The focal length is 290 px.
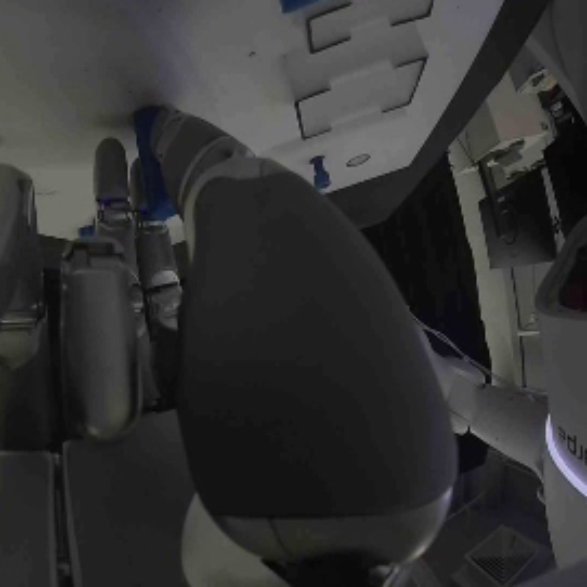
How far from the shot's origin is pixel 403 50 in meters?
0.12

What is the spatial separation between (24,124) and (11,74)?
0.03 metres

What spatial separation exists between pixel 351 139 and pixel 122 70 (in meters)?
0.18

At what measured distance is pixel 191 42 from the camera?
94 mm

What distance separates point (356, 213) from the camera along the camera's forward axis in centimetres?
55.2

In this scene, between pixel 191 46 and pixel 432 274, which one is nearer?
pixel 191 46

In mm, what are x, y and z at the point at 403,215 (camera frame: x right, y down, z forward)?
(553, -286, 1401)

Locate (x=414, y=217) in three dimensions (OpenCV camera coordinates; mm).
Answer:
(612, -278, 1407)

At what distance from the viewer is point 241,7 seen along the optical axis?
8.8 cm

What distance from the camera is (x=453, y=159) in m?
1.60

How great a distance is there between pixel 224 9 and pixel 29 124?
9.0 cm

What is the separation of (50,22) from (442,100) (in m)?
0.26

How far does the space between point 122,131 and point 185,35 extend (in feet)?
0.15

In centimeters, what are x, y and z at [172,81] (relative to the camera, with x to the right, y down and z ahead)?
(-4.5, -6.7, 9.5)

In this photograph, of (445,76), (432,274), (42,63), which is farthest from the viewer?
(432,274)

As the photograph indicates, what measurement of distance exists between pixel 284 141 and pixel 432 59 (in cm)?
11.2

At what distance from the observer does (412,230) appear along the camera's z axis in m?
1.40

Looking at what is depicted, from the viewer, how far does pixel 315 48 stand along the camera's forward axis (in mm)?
105

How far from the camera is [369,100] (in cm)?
14.5

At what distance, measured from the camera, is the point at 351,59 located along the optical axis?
0.11 metres

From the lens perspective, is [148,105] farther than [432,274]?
No

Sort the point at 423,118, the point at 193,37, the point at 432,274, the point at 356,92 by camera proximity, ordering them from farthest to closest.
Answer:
the point at 432,274 → the point at 423,118 → the point at 356,92 → the point at 193,37

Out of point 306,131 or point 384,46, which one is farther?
point 306,131
